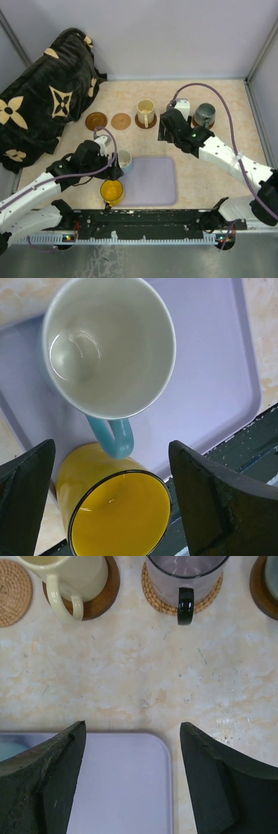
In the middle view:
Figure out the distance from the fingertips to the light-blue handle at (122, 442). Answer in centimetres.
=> I estimate 0.7 centimetres.
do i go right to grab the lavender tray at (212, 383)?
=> Yes.
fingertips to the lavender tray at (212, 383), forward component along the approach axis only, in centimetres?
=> 14.2 centimetres from the fingertips.
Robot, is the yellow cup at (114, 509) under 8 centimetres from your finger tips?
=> No.
